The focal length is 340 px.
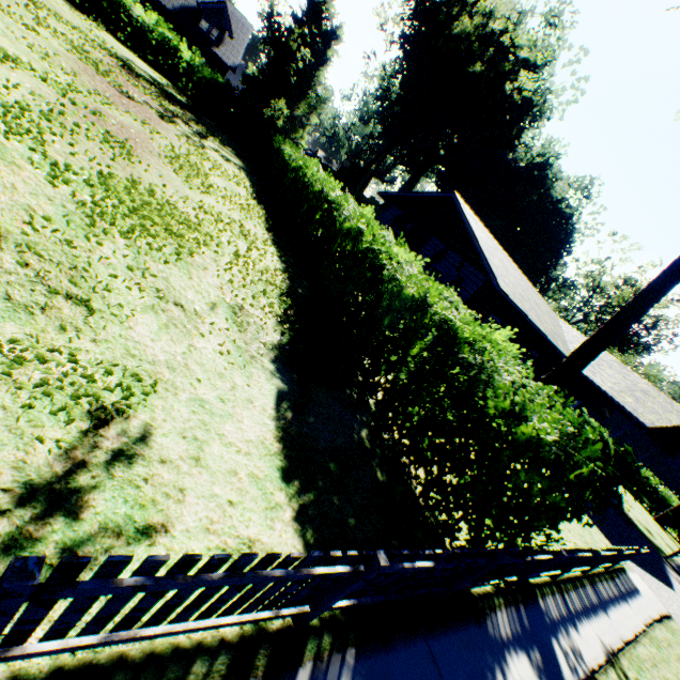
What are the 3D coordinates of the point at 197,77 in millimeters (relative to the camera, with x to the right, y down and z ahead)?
(-10043, -18515, 24214)

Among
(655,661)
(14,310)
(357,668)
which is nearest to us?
(357,668)

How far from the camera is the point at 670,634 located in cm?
1027

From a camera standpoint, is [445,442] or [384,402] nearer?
[445,442]

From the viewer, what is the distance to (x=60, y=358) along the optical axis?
12.7 ft

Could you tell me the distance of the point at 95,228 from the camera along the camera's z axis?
4.69 metres

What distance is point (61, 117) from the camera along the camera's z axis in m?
6.64

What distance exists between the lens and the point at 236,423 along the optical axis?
16.2ft

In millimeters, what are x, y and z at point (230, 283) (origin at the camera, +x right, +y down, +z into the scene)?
(-2116, -1086, 6635)

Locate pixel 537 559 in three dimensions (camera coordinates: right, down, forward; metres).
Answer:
(3.30, 3.67, 5.69)

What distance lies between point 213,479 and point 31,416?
1.87 m

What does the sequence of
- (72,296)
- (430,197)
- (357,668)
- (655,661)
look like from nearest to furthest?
(357,668)
(72,296)
(655,661)
(430,197)

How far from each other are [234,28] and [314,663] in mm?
45126

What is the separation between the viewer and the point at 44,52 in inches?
371

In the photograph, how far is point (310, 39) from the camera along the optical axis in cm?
6024

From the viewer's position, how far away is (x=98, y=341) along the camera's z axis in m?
4.25

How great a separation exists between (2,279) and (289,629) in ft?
15.6

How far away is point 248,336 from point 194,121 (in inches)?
652

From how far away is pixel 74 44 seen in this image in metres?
12.4

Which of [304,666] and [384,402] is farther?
[384,402]

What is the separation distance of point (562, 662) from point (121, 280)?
9.26 m

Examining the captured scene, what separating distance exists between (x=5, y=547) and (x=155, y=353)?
2.59 m

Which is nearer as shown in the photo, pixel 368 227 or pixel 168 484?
pixel 168 484
